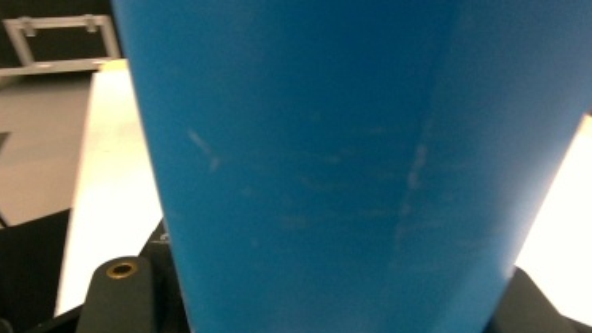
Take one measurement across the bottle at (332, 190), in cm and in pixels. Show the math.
Real span ≈ 5.2 cm
Edges: (159, 190), (546, 190)
Apparent span = 546 - 159 = 387 px
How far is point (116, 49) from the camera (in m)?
1.641
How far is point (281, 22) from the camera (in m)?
0.031
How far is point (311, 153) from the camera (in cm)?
3.8
